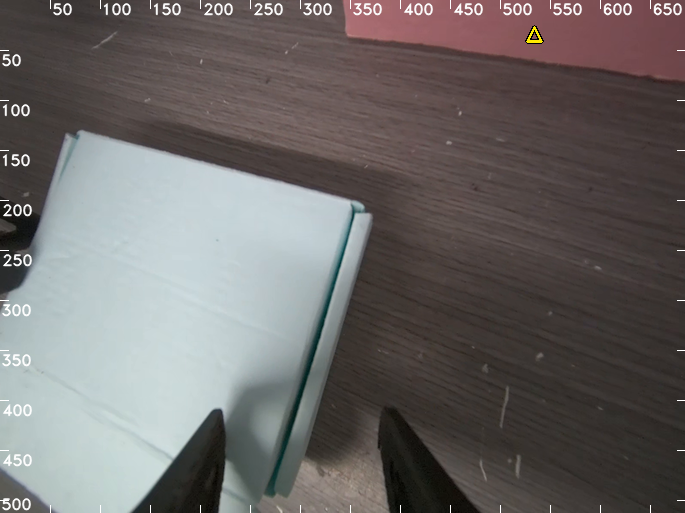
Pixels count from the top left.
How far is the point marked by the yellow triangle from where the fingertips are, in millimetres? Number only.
166

